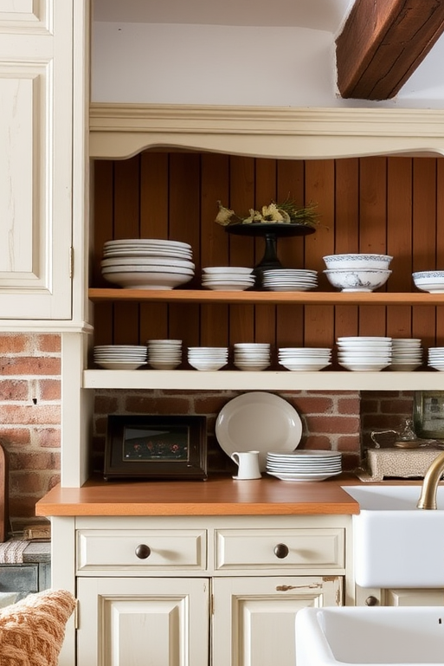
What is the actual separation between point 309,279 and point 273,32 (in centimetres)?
92

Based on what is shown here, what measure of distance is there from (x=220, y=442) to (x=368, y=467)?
1.69 feet

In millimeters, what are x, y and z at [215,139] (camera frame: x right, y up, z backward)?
(-20, 598, -3074)

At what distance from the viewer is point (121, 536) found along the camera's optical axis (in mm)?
2649

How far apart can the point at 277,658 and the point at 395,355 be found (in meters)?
1.07

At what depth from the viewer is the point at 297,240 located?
3.35m

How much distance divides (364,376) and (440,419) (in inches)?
16.2

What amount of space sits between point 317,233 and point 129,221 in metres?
0.64

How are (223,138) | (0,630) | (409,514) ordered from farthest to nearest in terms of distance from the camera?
(223,138)
(409,514)
(0,630)

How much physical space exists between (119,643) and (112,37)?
6.63 ft

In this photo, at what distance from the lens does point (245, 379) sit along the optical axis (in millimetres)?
2991

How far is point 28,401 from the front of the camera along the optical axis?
3143 mm

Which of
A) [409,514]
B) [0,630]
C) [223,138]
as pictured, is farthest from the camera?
[223,138]

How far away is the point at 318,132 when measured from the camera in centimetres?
308

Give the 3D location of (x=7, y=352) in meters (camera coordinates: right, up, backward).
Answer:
(-0.69, -0.07, -3.14)

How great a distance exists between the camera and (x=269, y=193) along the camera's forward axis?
11.0ft

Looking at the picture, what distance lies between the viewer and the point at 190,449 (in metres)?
3.14

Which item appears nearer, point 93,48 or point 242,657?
point 242,657

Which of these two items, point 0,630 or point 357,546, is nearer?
point 0,630

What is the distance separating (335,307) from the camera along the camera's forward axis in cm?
335

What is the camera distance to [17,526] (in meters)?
3.13

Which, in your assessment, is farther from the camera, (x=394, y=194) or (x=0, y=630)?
(x=394, y=194)

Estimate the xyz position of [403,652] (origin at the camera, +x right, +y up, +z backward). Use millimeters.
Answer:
(294, -517, -1522)
